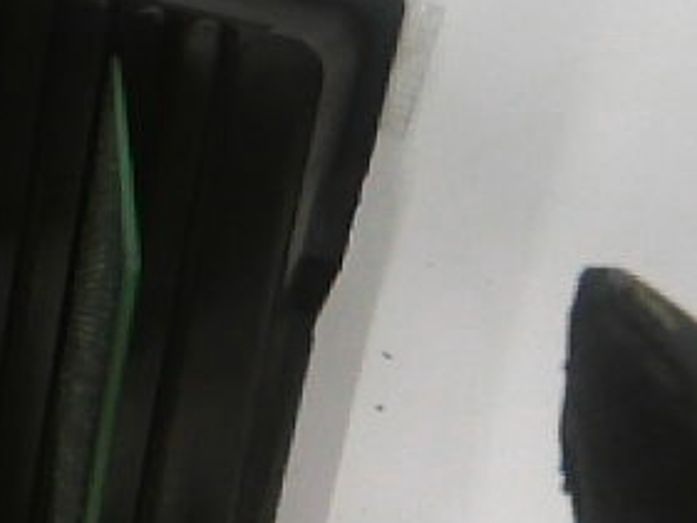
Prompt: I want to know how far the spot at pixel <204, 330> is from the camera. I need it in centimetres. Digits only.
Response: 20.6

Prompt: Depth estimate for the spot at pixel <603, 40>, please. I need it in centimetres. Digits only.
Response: 21.4

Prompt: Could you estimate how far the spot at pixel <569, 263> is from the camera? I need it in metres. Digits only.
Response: 0.224

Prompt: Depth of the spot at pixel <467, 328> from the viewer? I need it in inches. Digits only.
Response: 9.0

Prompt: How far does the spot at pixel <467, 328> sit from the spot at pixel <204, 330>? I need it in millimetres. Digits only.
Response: 51

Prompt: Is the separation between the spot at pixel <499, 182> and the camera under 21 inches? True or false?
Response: True.

